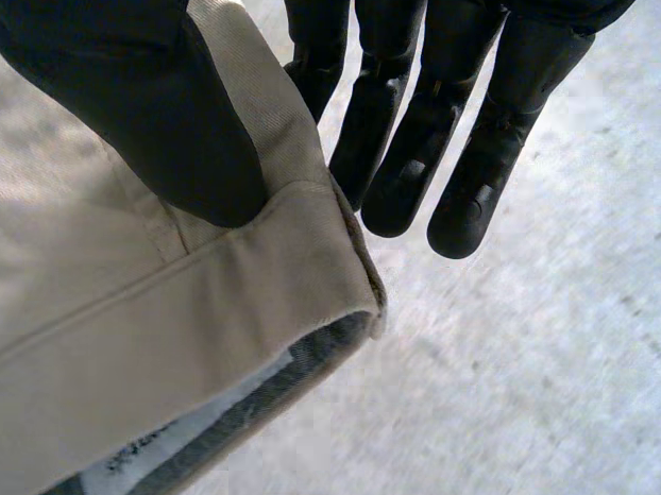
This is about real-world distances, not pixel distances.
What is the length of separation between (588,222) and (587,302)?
0.140 metres

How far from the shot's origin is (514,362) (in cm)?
65.8

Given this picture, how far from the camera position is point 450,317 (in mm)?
688

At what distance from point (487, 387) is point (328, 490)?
0.946ft

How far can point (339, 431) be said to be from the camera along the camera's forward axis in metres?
0.651

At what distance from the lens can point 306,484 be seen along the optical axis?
633mm

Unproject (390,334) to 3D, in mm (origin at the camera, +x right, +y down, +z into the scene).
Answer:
(99, 142, 691)

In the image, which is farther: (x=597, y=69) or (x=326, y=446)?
(x=597, y=69)

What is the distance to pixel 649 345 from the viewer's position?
646 millimetres

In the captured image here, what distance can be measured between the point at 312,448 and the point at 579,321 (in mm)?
468

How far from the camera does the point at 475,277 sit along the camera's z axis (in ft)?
2.311

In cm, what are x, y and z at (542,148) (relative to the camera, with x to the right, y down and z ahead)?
(38.7, -18.1, 76.2)

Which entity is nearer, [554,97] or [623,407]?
[623,407]

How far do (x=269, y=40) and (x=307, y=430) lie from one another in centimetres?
78.0

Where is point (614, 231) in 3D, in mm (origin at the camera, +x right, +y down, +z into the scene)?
(481, -28, 706)

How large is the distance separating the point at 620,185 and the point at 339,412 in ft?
2.029

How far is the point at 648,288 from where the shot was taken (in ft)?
2.205

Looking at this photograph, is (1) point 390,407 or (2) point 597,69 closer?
(1) point 390,407

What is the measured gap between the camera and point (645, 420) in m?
0.616

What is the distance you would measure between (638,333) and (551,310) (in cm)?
13.1

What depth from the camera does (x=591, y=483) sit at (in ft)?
1.963
